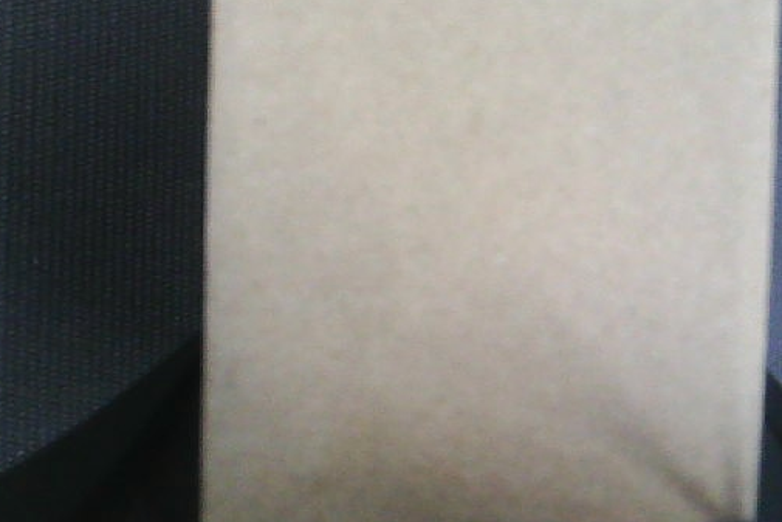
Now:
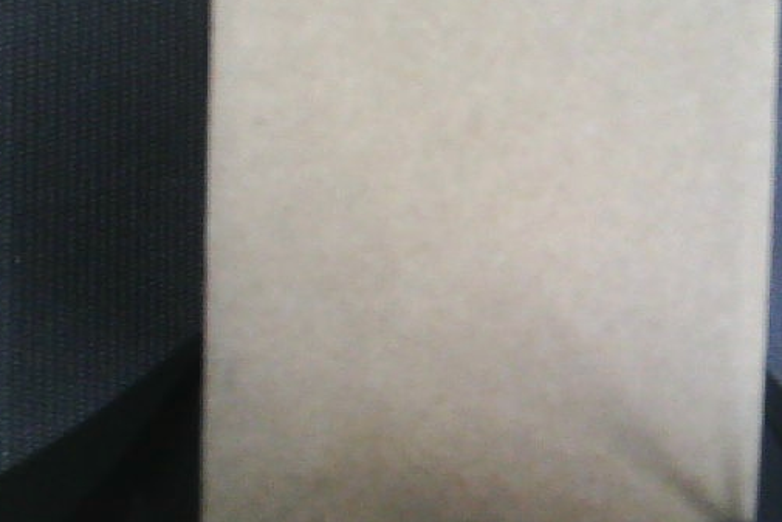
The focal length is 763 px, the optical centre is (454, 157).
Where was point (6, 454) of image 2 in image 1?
[18, 454]
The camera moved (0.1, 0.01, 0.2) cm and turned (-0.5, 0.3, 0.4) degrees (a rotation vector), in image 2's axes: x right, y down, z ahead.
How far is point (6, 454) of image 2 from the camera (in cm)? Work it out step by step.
In image 1: (18, 454)
Lens distortion: small
With the camera's turn undone = (18, 454) rotated by (0.5, -0.3, -0.4) degrees = (16, 450)
Disparity in x = 16 - 6 = 10 px
Pixels from centre = 16 - 454 = -438 px
Depth = (focal length * move right - pixels from centre * move ahead) / disparity = (763 * 0.1 - (-438) * 0.2) / 10 = (76.3 - (-87.6)) / 10 = 163.9 / 10 = 16.4 cm
